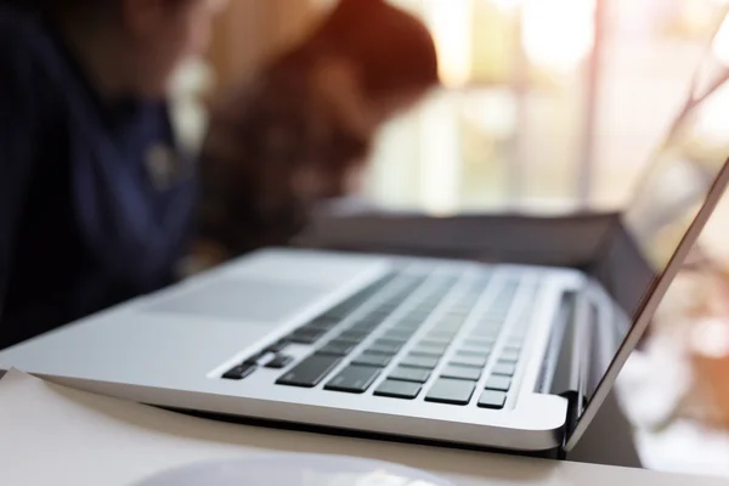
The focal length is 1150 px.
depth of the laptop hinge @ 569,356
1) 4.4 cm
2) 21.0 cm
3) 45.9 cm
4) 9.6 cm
3) 45.9 cm
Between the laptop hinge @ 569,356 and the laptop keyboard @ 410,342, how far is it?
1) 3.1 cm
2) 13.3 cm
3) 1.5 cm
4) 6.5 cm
4) 6.5 cm
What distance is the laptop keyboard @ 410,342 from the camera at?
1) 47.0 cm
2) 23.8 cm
1) 47.0 cm
